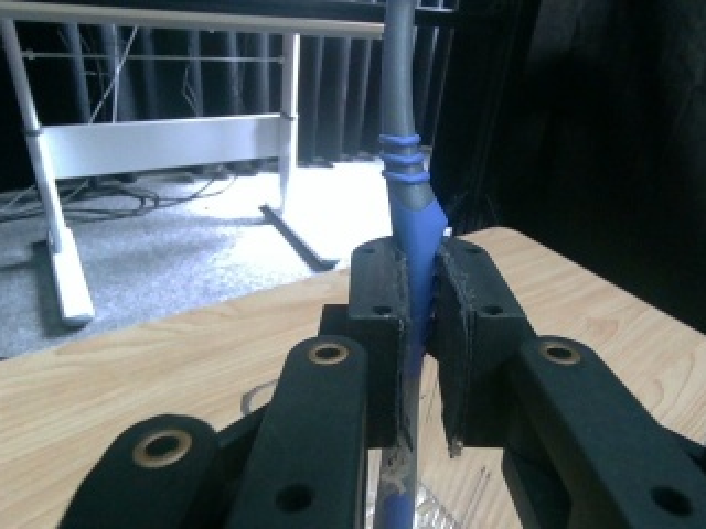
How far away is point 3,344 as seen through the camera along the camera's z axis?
117.1cm

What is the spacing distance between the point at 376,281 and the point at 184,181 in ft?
7.024

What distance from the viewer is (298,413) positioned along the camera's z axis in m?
0.061

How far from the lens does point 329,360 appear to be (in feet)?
0.235

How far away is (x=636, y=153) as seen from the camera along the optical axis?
1198mm

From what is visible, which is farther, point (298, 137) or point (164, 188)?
point (298, 137)

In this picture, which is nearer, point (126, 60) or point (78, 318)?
point (78, 318)

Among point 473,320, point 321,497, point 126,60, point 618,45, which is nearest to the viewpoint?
point 321,497

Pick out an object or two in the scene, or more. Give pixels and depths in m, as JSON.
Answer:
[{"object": "blue handle", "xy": [413, 225], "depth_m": 0.099}]

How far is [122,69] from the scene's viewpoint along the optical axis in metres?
1.668

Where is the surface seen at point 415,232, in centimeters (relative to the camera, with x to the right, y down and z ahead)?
(1.3, -0.7, 9.9)

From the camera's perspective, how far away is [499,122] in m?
1.427

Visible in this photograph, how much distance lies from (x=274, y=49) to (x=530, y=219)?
1.194m

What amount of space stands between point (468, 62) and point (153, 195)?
129.0cm

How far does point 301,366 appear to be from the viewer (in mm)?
70

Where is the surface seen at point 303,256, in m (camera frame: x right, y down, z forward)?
(-0.168, -0.026, 1.648)

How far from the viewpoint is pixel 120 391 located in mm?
312

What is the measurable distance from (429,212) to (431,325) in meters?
0.025
